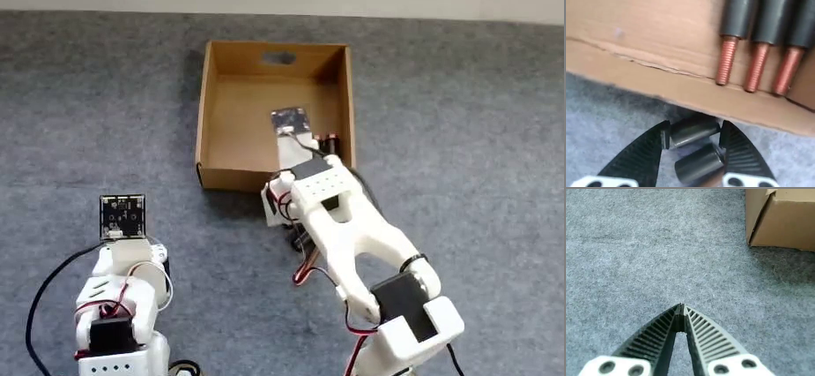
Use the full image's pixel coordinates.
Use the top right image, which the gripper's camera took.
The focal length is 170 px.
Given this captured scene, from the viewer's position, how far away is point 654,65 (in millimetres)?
129

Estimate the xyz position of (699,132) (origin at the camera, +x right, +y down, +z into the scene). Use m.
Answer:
(0.004, 0.029, 0.127)

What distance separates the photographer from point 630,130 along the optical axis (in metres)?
0.144

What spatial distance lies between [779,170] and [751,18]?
0.117m

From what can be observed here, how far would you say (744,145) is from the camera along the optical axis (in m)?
0.098

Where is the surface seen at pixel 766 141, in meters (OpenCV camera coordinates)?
(0.056, 0.037, 0.136)

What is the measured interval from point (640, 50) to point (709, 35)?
5.1 cm

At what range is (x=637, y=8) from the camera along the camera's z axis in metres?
0.122

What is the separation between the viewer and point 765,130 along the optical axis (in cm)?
13.4

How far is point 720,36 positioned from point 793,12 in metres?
0.046

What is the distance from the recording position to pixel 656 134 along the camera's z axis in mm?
109

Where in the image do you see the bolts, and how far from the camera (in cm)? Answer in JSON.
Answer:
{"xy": [756, 71], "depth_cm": 11.9}

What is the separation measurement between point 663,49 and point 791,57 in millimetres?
86

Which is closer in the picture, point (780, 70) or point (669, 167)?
point (780, 70)

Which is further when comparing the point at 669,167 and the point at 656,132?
the point at 669,167

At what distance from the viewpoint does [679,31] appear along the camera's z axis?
0.124 m

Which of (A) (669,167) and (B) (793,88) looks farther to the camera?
(A) (669,167)

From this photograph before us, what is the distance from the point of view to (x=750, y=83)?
0.121m
